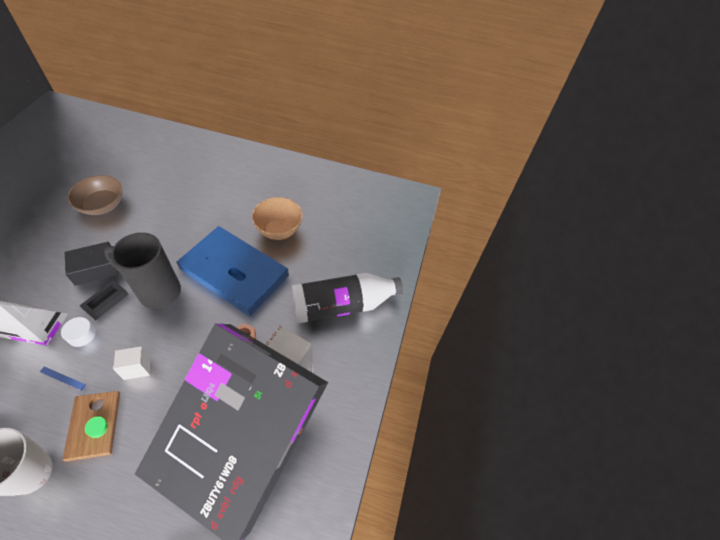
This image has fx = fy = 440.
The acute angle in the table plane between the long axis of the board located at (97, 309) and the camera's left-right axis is 54°.
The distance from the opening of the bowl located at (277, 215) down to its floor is 3.8 cm.
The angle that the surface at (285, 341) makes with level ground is 0°.
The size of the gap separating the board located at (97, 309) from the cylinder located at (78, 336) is 0.9 cm.
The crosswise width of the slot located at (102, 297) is 1.7 cm.
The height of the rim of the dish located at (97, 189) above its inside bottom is 2.5 cm.
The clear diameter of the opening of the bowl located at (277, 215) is 8.7 cm.
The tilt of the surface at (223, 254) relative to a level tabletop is 0°.
